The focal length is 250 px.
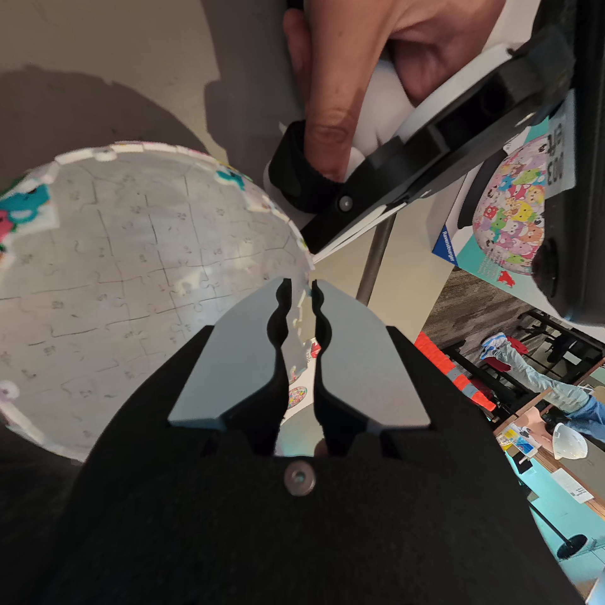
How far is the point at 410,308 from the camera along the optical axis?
14.95 inches

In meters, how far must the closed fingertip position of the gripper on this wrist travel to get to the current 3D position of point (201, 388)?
0.085

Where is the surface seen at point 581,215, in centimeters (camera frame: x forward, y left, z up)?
(8.4, -9.2, 2.9)

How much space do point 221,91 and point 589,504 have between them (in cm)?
664.5

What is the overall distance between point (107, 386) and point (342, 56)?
0.169 meters

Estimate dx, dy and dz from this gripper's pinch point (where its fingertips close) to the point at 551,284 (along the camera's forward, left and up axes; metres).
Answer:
(-0.043, -0.099, -0.003)

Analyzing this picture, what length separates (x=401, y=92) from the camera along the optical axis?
109mm

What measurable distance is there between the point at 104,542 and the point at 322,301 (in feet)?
0.288

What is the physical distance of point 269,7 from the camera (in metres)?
0.128

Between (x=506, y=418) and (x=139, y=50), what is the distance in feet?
8.773

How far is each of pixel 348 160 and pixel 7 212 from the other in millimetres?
116

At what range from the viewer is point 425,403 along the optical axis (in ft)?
0.221

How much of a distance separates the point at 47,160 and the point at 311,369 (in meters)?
0.302

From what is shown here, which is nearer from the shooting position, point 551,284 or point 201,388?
point 201,388

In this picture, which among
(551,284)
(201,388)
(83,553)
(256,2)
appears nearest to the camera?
(83,553)

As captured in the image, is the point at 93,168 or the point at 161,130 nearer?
the point at 93,168

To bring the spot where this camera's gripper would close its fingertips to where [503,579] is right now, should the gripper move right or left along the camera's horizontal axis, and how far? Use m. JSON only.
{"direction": "right", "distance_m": 0.031}

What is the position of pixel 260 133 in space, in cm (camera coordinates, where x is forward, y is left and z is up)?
(15.7, 2.6, 10.5)

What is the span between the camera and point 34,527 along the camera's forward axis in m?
0.233

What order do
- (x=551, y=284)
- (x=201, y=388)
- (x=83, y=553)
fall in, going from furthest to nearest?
1. (x=551, y=284)
2. (x=201, y=388)
3. (x=83, y=553)

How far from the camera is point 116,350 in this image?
0.467 feet

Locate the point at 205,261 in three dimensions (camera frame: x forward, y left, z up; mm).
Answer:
(168, 64, 27)

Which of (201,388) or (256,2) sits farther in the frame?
(256,2)

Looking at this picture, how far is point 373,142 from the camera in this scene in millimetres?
110

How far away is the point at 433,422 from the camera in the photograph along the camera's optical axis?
0.207 feet

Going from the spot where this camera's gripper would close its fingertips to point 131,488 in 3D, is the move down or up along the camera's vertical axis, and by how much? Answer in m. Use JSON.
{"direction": "down", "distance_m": 0.047}

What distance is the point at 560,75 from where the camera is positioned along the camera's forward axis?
0.072 meters
